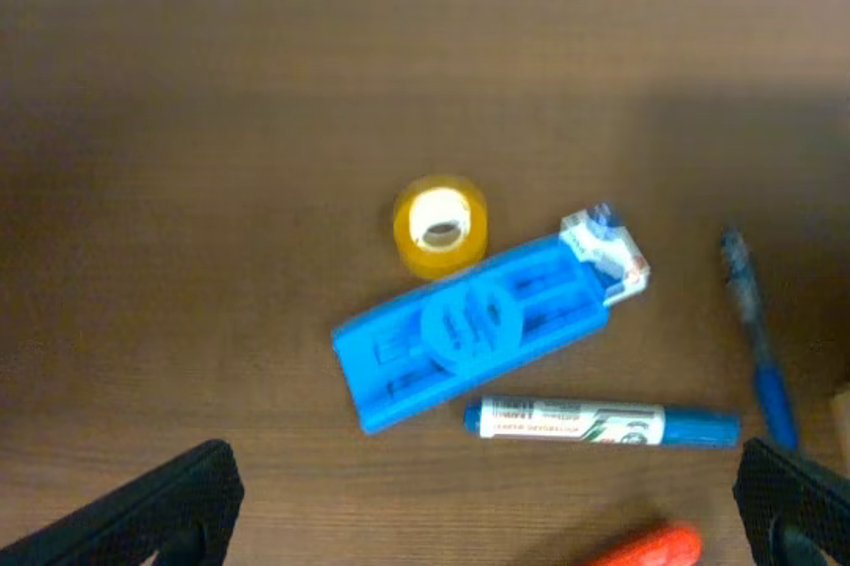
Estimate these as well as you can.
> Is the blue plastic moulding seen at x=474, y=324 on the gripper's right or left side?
Left.
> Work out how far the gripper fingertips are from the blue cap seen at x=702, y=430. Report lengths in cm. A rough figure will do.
Around 20 cm.
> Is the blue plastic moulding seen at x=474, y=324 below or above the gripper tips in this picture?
Above.
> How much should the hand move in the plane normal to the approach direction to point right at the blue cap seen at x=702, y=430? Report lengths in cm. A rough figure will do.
11 cm right, 11 cm down.
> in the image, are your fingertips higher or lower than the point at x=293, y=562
Higher.
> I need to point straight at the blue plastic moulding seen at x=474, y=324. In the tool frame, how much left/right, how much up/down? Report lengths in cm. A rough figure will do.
1 cm left, 7 cm down.
